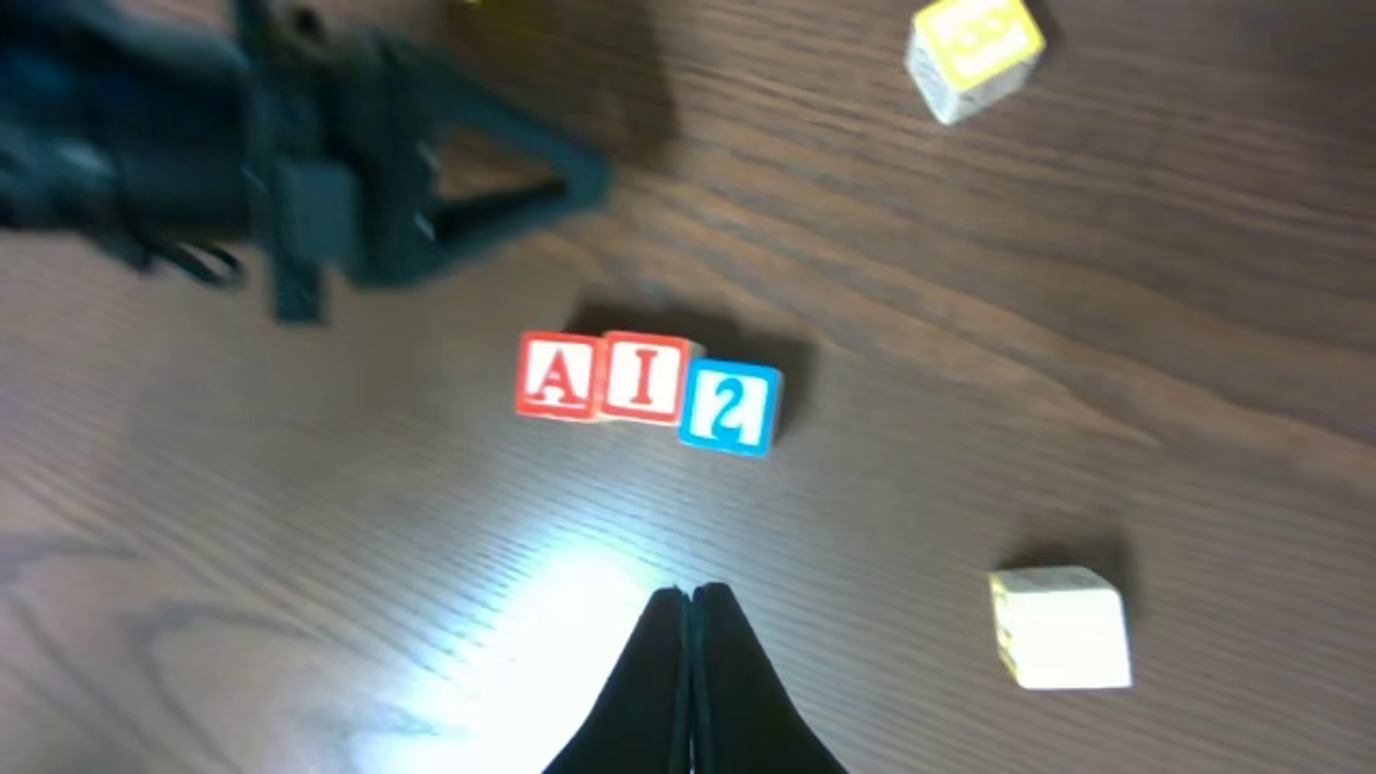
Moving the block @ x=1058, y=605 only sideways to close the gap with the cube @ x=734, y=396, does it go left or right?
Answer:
left
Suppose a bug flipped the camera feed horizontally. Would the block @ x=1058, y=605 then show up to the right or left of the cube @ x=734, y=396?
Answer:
left
